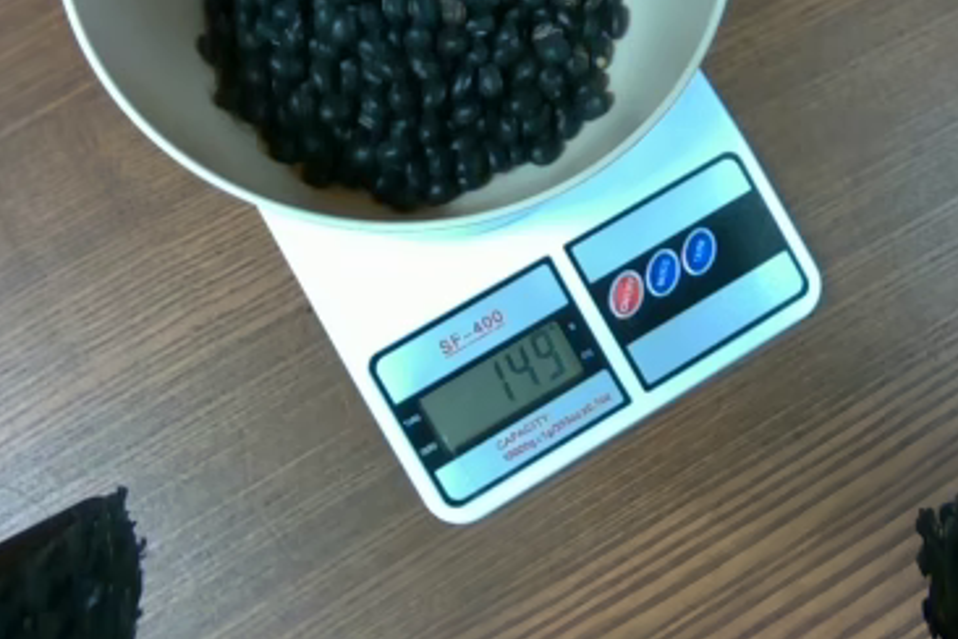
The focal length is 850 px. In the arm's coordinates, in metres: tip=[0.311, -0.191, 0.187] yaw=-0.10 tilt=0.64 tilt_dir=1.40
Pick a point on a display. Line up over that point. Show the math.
Display: at (530, 367)
Spot straight below the gripper: (518, 456)
Error right in the picture ~ 0.003 m
Error up in the picture ~ 0.027 m
Picture right, in the arm's axes = (cos(yaw), sin(yaw)) = (cos(-0.10), sin(-0.10)) = (0.995, -0.100)
Picture up, in the arm's axes = (-sin(yaw), cos(yaw)) = (0.100, 0.995)
Move = error right * picture right + error up * picture up = 0.003 * (0.995, -0.100) + 0.027 * (0.100, 0.995) = (0.006, 0.027) m
Target = tip + move = (0.311, -0.191) + (0.006, 0.027) = (0.317, -0.164) m
Length of the move = sqrt(0.006**2 + 0.027**2) = 0.028 m
Lined up to begin with (within 0.02 m)? 0.028 >= 0.02, so no
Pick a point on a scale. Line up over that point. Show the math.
Scale: at (553, 323)
Spot straight below the gripper: (518, 456)
Error right in the picture ~ 0.011 m
Error up in the picture ~ 0.042 m
Picture right, in the arm's axes = (cos(yaw), sin(yaw)) = (cos(-0.10), sin(-0.10)) = (0.995, -0.100)
Picture up, in the arm's axes = (-sin(yaw), cos(yaw)) = (0.100, 0.995)
Move = error right * picture right + error up * picture up = 0.011 * (0.995, -0.100) + 0.042 * (0.100, 0.995) = (0.015, 0.041) m
Target = tip + move = (0.311, -0.191) + (0.015, 0.041) = (0.326, -0.150) m
Length of the move = sqrt(0.015**2 + 0.041**2) = 0.044 m
Lined up to begin with (within 0.02 m)? 0.044 >= 0.02, so no
